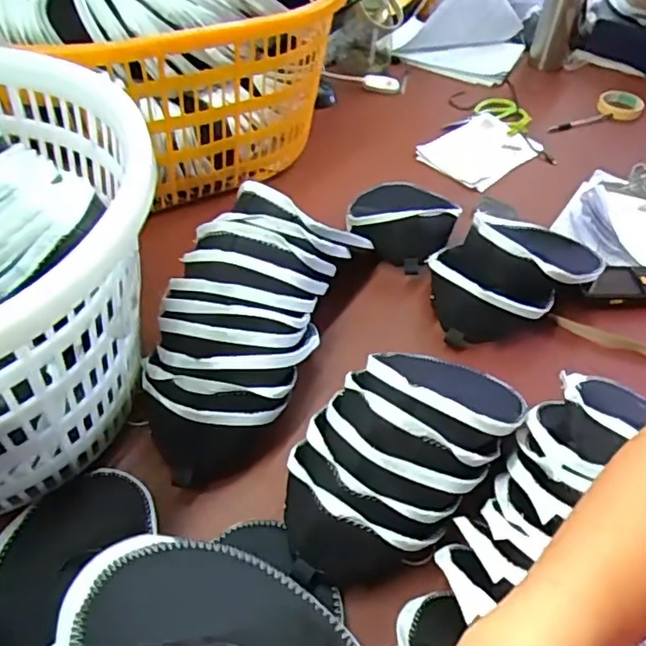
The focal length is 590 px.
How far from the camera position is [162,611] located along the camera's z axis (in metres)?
0.394

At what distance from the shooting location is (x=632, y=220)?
94.8cm

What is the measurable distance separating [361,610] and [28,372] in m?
0.361

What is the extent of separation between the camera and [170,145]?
868mm

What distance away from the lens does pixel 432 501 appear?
0.541 metres

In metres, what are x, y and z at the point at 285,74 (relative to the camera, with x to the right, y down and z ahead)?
(-0.063, -0.414, 0.975)

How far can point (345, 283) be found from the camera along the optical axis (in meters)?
0.822

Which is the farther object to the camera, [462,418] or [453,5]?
[453,5]

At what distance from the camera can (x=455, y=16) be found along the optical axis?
125.7 cm

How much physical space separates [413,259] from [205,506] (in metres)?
0.437

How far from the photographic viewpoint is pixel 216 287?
2.069 ft

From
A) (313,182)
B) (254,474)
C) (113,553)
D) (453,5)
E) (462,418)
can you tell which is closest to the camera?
(113,553)

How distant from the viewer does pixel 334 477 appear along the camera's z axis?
539mm

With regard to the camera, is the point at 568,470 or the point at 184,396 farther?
the point at 184,396

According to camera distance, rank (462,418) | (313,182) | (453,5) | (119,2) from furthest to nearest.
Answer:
1. (453,5)
2. (313,182)
3. (119,2)
4. (462,418)

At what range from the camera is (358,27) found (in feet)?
4.351

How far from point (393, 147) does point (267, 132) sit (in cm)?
26.6

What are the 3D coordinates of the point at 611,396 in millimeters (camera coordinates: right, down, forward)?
(338, 86, 686)

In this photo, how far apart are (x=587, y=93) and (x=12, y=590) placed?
49.34 inches

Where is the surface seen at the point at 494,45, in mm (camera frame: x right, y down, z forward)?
(385, -622, 1314)

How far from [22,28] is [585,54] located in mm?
1065

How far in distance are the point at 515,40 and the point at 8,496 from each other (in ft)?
4.354

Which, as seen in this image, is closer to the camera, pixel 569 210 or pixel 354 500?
pixel 354 500
